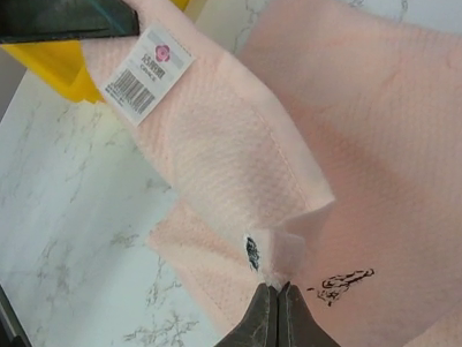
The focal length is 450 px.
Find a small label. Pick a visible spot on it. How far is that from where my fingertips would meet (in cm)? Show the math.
Where the fingertips would meet: pixel (280, 296), depth ≈ 14.9 cm
Small label: pixel (156, 63), depth ≈ 24.0 cm
Forward = object depth − fingertip depth = 24.0 − 14.9 = 9.1 cm
Right of the fingertips ≈ -6.8 cm
Down from the fingertips ≈ -11.1 cm
Distance = √(forward² + right² + down²) = √(9.1² + (-6.8)² + (-11.1)²) = 15.9 cm
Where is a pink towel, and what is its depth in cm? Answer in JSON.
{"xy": [455, 145], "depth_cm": 23.5}
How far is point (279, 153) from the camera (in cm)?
19.7
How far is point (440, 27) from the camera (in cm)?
27.0
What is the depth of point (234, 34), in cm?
38.1
